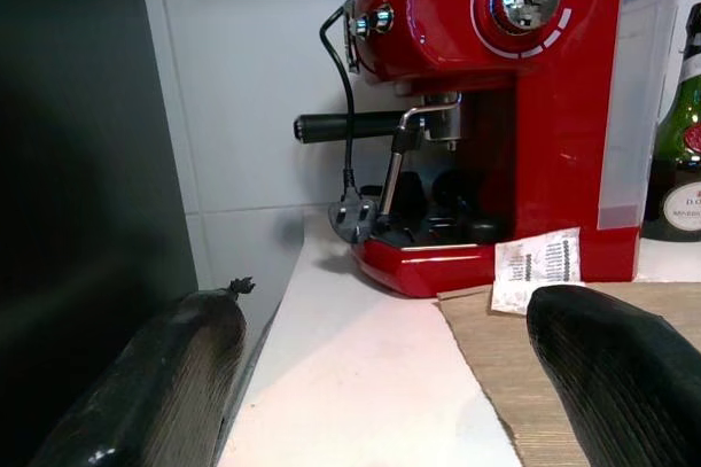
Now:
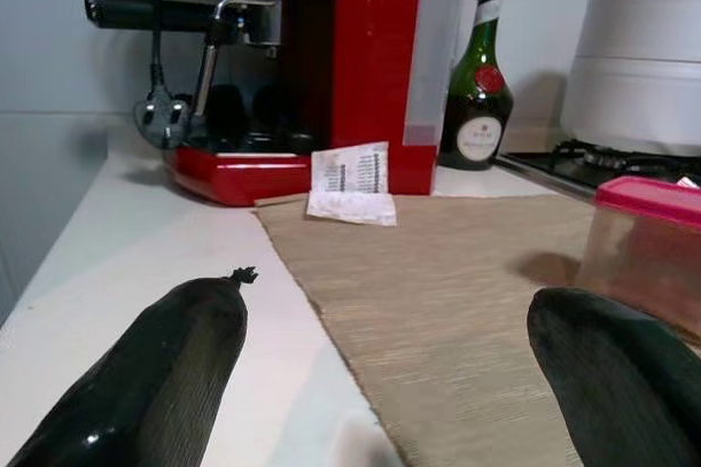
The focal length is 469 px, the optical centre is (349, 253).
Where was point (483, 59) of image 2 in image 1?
[694, 118]
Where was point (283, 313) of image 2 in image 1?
[473, 433]
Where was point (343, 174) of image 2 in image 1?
[529, 263]
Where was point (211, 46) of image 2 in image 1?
[397, 153]
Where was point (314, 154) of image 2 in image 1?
[498, 245]
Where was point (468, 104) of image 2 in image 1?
[677, 169]
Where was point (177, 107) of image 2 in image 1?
[366, 206]
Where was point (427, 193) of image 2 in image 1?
[628, 279]
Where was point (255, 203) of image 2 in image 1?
[438, 296]
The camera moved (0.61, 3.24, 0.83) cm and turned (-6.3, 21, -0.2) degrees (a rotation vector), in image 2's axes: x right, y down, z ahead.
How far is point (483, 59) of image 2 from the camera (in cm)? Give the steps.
Same point in image 1: (694, 118)
Lens distortion: small
With the camera's turn undone = (694, 118) rotated by (6.3, -21, 0.2) degrees = (485, 89)
Parallax in y = 89 - 59 = 30 px
Pixels from centre = 89 - 253 = -164 px
Depth = (focal length * move down - pixels from centre * move ahead) / parallax = (469 * 3.24 - (-164) * 0.83) / 30 = (1519.56 - (-136.12)) / 30 = 1655.68 / 30 = 55.2 cm
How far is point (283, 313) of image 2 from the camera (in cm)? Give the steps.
Same point in image 1: (473, 433)
Lens distortion: small
With the camera's turn undone = (473, 433) rotated by (6.3, -21, 0.2) degrees = (296, 372)
Parallax in y = 372 - 313 = 59 px
Pixels from centre = 372 - 253 = 119 px
Depth = (focal length * move down - pixels from centre * move ahead) / parallax = (469 * 3.24 - 119 * 0.83) / 59 = (1519.56 - 98.77) / 59 = 1420.79 / 59 = 24.1 cm
